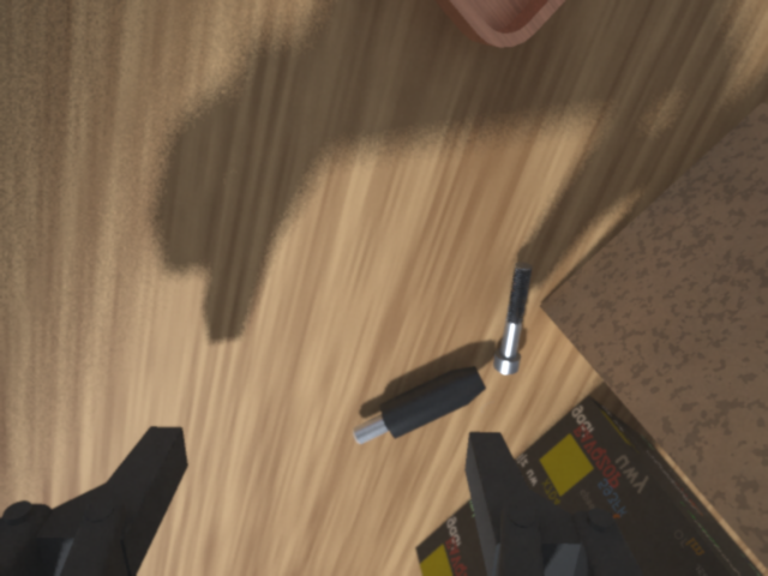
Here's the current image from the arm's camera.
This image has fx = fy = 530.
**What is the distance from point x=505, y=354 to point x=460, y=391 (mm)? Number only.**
18

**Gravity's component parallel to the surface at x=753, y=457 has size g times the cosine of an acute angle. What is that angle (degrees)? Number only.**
0

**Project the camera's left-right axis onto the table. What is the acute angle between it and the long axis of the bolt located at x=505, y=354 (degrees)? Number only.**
88

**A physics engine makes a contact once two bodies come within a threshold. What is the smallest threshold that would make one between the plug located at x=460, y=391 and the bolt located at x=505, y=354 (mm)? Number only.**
5

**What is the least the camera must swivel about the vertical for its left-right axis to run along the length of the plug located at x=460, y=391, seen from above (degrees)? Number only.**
25

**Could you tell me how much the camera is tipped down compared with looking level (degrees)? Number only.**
60

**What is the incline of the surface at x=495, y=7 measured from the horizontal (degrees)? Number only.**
0

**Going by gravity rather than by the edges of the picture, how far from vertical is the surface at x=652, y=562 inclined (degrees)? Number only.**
0

